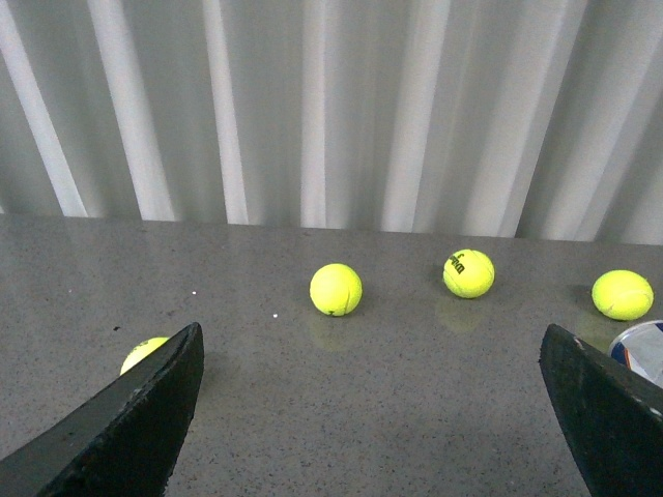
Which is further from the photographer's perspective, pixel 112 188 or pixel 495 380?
pixel 112 188

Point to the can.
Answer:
[644, 351]

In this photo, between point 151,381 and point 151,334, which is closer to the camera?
point 151,381

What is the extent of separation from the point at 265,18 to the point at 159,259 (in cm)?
38.9

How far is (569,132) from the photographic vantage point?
0.665 m

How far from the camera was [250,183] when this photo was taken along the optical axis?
0.703m

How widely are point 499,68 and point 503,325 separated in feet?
1.249

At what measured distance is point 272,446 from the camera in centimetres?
37.6

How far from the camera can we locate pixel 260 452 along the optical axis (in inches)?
14.55

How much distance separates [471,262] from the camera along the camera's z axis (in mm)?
547

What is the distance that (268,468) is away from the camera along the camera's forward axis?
1.173 ft

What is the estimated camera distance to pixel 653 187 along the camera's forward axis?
69.2 cm

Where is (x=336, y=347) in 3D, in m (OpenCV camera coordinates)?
(0.006, 0.110, 0.492)

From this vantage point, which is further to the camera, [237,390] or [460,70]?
[460,70]

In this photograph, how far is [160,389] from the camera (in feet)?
0.257

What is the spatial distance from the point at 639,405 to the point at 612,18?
70.6cm

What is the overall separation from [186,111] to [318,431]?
0.523m

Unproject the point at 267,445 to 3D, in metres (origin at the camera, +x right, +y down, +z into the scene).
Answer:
(-0.058, 0.175, 0.377)
